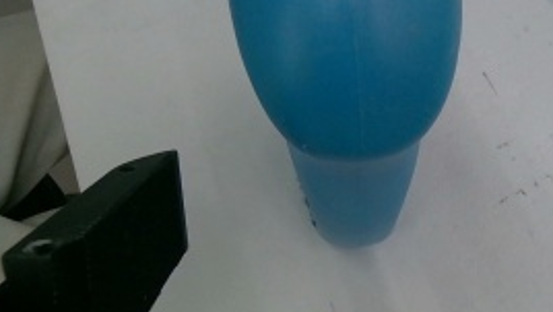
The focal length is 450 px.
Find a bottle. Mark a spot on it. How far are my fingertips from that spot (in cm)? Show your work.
Where the fingertips would meet: pixel (377, 170), depth ≈ 11.2 cm
Bottle: pixel (349, 52), depth ≈ 8.8 cm
Ahead = object depth - fingertip depth = 8.8 - 11.2 = -2.4 cm
Right of the fingertips ≈ -0.7 cm
Down from the fingertips ≈ -2.4 cm
Distance = √(ahead² + right² + down²) = √((-2.4)² + (-0.7)² + (-2.4)²) = 3.5 cm
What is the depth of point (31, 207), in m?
0.475
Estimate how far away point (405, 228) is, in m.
0.235
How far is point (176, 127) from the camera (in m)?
0.261
